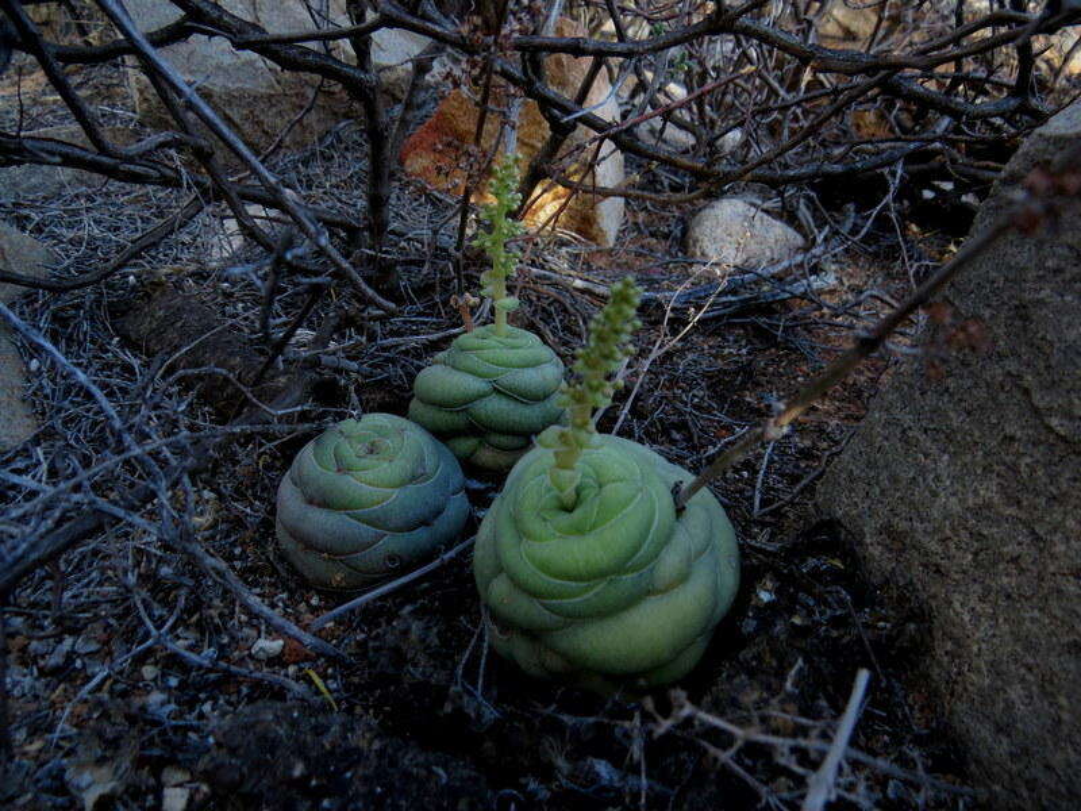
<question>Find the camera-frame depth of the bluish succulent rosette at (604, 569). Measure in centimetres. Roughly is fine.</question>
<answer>~19 cm</answer>
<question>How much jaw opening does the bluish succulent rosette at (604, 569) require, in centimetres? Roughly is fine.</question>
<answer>~6 cm</answer>
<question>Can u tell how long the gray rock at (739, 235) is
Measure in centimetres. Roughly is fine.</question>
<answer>~5 cm</answer>
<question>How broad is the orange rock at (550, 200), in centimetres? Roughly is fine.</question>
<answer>~9 cm</answer>
